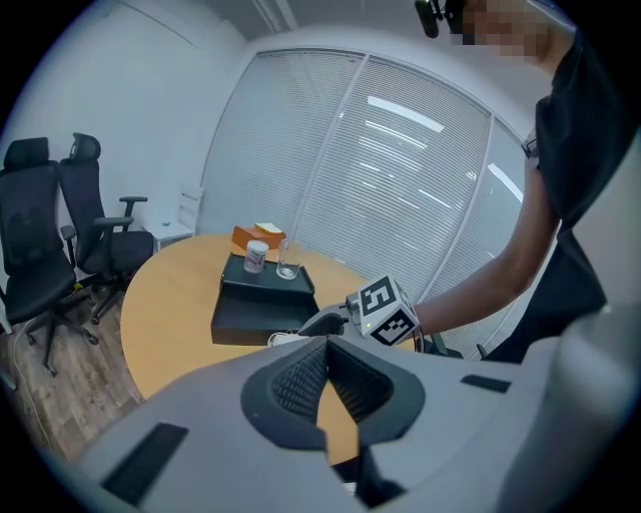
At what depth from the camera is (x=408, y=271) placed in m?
0.97

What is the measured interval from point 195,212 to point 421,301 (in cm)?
209.5

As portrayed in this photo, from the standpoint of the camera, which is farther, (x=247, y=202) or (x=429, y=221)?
(x=247, y=202)

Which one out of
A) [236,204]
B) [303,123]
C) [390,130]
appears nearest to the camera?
[390,130]

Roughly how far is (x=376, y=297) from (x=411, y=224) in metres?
0.90

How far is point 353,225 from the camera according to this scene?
975 mm

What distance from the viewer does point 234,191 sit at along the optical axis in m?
1.08

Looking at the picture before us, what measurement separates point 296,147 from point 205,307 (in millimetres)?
1086

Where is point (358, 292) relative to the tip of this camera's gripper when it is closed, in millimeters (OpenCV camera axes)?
(51, 3, 129)

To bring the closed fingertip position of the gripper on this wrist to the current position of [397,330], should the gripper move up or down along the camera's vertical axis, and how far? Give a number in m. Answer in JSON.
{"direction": "down", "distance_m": 0.043}

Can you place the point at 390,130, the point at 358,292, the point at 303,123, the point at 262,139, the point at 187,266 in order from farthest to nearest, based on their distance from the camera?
the point at 262,139 → the point at 303,123 → the point at 390,130 → the point at 187,266 → the point at 358,292

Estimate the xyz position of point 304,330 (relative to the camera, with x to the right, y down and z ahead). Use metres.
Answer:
(-0.032, 0.139, 0.272)

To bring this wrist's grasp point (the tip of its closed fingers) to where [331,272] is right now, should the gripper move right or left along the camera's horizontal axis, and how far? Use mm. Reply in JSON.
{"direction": "right", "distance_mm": 41}

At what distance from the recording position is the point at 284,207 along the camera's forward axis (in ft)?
3.42

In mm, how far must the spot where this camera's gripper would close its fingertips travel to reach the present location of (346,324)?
140

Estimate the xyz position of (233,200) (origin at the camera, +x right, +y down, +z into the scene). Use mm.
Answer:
(-725, -471, 1105)

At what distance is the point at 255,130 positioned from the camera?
0.92m

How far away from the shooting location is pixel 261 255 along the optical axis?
1.234ft

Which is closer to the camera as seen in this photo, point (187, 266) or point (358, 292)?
point (358, 292)

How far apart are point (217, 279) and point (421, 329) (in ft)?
1.71

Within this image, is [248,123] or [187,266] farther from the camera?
[248,123]

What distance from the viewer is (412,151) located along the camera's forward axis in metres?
0.77

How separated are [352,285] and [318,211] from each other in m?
0.55

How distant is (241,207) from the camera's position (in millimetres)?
1107

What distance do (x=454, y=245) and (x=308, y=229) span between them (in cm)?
102.8

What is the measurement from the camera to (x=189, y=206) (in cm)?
116.7

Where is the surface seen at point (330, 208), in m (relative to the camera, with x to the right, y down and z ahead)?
(0.055, -0.326, 0.977)
